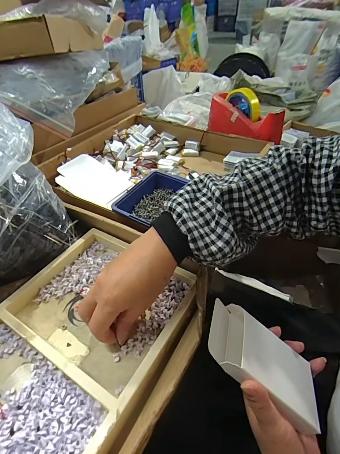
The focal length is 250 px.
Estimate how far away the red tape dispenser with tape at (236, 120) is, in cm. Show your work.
Edges: (209, 109), (284, 124)
True span ≈ 17.3 cm
Span in pixels = √((284 - 209)² + (124 - 109)²) = 76 px
Depth = focal length × true span / span in pixels = 250 × 17.3 / 76 = 56.9 cm
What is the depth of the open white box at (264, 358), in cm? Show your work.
Edges: (217, 299), (319, 433)
True span ≈ 17.4 cm
Span in pixels = √((319 - 217)² + (433 - 299)²) = 168 px
Depth = focal length × true span / span in pixels = 250 × 17.4 / 168 = 25.9 cm
